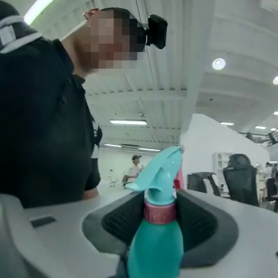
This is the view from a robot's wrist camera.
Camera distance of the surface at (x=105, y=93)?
2.64 m
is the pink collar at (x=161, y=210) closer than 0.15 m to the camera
yes
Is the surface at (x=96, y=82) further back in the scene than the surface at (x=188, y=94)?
yes
